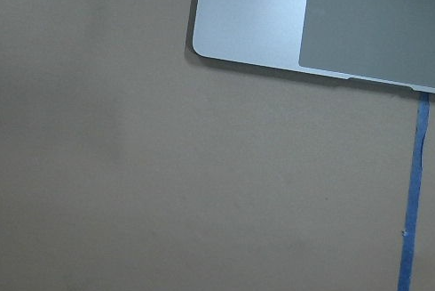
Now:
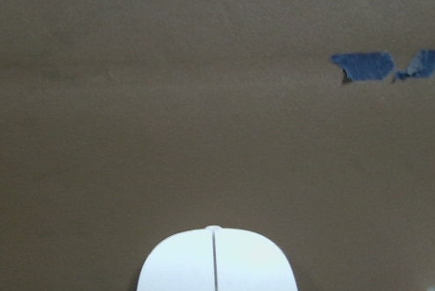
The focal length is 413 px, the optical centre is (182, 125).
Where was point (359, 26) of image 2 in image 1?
out of view
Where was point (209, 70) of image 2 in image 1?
out of view
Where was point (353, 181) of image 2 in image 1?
out of view
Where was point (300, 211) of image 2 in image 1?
out of view
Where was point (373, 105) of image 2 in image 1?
out of view
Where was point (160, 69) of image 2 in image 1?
out of view
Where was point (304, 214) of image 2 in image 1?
out of view
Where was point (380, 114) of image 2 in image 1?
out of view
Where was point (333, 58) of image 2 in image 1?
out of view
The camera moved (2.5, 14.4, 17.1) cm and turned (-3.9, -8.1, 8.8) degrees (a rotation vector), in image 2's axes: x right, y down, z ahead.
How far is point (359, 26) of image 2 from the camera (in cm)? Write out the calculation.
Same point in image 1: out of view, so can't triangulate
Estimated depth ≈ 15.0 cm
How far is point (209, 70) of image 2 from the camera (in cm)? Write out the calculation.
Same point in image 1: out of view, so can't triangulate
Estimated depth ≈ 15.4 cm
